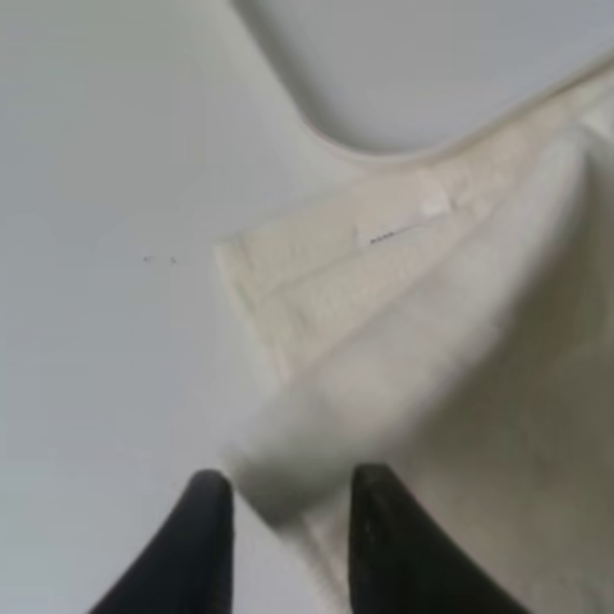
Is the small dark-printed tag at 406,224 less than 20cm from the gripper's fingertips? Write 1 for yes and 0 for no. 1
